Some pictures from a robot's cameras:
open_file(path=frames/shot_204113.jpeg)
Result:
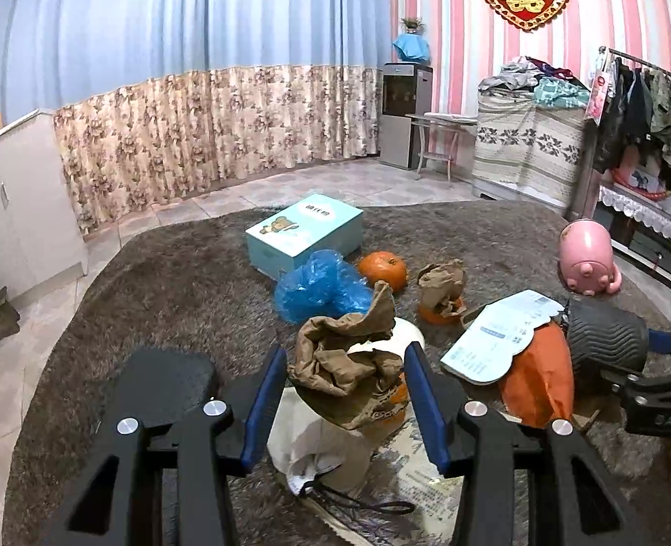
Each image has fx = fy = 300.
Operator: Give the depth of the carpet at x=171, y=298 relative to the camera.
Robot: Looking through the camera, the carpet at x=171, y=298 is about 1ft away.
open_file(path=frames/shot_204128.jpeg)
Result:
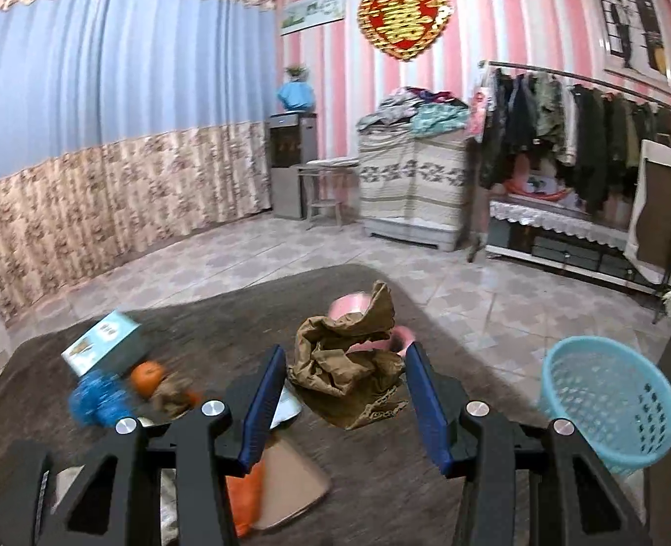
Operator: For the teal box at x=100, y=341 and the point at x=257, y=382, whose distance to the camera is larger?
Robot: Of the teal box at x=100, y=341 and the point at x=257, y=382, the one with the larger depth is the teal box at x=100, y=341.
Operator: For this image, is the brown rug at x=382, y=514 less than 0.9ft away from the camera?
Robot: yes
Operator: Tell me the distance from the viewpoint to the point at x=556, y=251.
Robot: Relative to the camera, the point at x=556, y=251 sits at a depth of 5ft.
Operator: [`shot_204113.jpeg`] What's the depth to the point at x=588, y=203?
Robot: The camera's distance to the point at x=588, y=203 comes out to 5ft.
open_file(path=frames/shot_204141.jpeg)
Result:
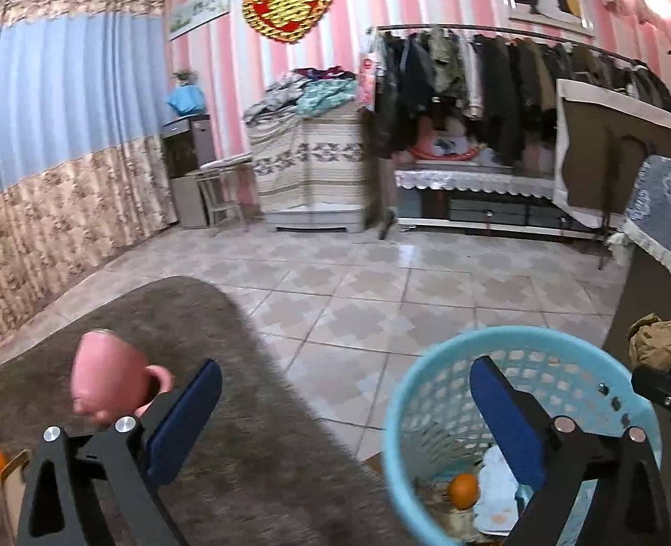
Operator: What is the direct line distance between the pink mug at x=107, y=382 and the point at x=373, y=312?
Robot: As the crow flies, the pink mug at x=107, y=382 to the point at x=373, y=312 is 3ft.
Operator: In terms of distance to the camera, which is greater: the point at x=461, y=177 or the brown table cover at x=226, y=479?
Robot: Between the brown table cover at x=226, y=479 and the point at x=461, y=177, the one that lies farther from the camera is the point at x=461, y=177.
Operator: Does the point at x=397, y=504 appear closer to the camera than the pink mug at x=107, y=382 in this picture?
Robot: yes
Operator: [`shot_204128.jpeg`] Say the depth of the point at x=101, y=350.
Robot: The camera's distance to the point at x=101, y=350 comes out to 1ft.
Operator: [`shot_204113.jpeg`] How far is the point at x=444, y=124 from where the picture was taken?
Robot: The camera's distance to the point at x=444, y=124 comes out to 7ft.
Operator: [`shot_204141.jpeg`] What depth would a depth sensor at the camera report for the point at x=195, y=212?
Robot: The depth of the point at x=195, y=212 is 8ft.
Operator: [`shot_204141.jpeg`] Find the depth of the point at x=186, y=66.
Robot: The point at x=186, y=66 appears at a camera distance of 7ft.
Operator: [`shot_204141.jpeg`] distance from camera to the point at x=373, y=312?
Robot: Relative to the camera, the point at x=373, y=312 sits at a depth of 4ft.
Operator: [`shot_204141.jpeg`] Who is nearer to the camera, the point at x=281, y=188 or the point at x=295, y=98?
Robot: Between the point at x=281, y=188 and the point at x=295, y=98, the lens is nearest to the point at x=295, y=98.
